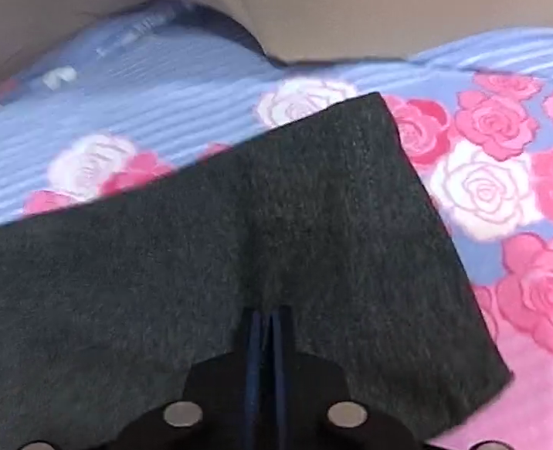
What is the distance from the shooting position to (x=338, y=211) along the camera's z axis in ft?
0.43

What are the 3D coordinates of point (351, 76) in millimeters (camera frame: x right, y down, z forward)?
(26, -52, 161)

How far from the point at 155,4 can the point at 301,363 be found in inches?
7.40

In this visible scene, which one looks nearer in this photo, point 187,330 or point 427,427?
point 427,427

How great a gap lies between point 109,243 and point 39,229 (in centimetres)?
2.9

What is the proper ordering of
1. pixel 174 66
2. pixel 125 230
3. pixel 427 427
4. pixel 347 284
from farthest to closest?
pixel 174 66 > pixel 125 230 > pixel 347 284 > pixel 427 427

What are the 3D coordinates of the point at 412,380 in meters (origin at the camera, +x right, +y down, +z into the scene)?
(0.031, 0.036, 0.103)

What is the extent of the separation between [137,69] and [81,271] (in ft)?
0.31

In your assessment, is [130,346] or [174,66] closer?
[130,346]

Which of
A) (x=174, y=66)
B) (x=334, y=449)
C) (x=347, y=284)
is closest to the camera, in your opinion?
(x=334, y=449)

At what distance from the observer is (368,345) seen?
0.11 m

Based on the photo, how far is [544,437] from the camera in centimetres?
8.9

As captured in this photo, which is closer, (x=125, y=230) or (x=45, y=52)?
(x=125, y=230)

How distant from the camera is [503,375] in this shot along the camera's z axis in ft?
0.33

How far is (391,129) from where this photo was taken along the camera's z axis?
0.14 metres

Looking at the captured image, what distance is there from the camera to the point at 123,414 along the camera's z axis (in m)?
0.11

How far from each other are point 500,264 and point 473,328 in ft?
0.07

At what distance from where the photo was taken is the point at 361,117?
0.14 m

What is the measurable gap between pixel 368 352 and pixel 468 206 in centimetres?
5.0

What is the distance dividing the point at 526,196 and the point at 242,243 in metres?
0.08

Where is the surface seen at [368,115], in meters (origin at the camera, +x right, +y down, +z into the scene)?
(0.029, -0.034, 0.145)

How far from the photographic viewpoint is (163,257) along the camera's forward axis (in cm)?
13.4

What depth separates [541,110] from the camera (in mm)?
138
